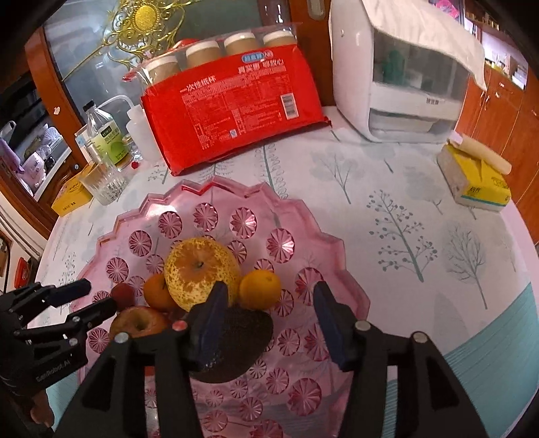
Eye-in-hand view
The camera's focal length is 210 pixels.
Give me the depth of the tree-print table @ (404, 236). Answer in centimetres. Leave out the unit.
20.5
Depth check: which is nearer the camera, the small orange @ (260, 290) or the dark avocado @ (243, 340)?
dark avocado
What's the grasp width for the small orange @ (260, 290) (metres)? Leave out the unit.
0.033
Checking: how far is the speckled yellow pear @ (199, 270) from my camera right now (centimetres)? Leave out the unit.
14.8
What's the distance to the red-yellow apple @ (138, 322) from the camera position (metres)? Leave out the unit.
0.133
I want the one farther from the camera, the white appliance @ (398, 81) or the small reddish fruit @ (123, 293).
white appliance
